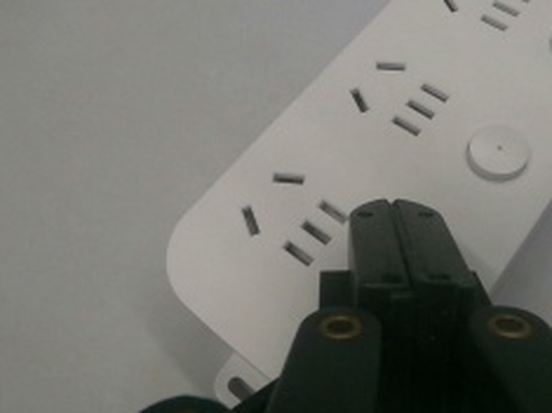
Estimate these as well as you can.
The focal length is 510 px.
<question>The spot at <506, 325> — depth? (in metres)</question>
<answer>0.068 metres</answer>
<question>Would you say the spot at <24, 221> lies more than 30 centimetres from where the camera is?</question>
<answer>no</answer>
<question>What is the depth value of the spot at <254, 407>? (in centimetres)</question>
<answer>6.7 centimetres</answer>
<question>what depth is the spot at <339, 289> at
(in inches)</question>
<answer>3.4 inches</answer>
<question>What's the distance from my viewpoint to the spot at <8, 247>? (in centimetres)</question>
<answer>16.5 centimetres</answer>
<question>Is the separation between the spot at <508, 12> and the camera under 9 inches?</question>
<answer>yes</answer>
